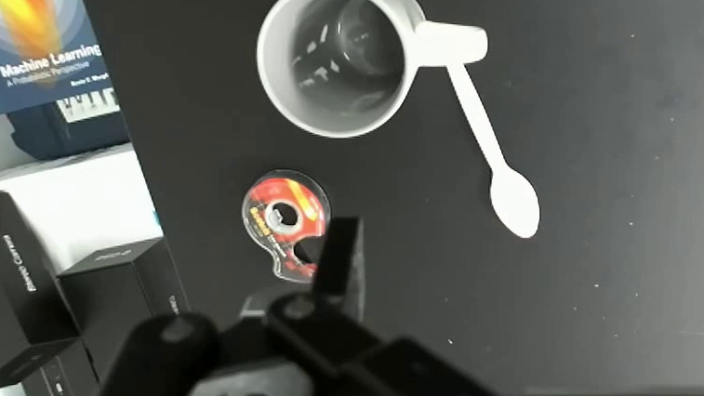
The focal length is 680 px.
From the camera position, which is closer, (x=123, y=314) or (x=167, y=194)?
(x=167, y=194)

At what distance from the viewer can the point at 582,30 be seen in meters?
0.44

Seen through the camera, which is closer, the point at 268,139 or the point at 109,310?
the point at 268,139

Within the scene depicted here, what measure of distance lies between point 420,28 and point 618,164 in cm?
18.6

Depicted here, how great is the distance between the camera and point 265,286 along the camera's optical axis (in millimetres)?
576

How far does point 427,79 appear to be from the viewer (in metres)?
0.48

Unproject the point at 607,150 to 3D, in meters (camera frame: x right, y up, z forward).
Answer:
(0.182, 0.034, 0.469)

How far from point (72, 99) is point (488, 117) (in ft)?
1.95

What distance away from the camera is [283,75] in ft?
1.28

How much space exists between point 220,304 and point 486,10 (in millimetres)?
327

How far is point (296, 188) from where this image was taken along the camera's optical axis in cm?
51.9

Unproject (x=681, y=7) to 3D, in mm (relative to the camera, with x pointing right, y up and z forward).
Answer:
(215, 125, 423)

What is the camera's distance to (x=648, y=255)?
489 mm

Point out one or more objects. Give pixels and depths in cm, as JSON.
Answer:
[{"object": "cup", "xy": [395, 3], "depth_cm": 37.6}]

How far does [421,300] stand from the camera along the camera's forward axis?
54.7cm

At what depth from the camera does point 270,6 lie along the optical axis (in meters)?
0.49

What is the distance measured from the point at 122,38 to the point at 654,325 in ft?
1.50

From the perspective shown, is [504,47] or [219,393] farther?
[504,47]
